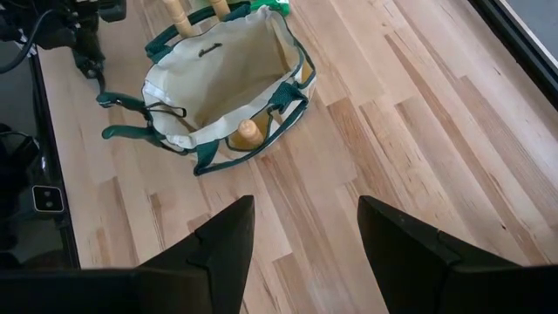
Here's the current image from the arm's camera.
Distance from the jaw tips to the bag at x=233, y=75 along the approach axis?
Around 13.1 inches.
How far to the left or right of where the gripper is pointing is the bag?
3.4 inches to the left.
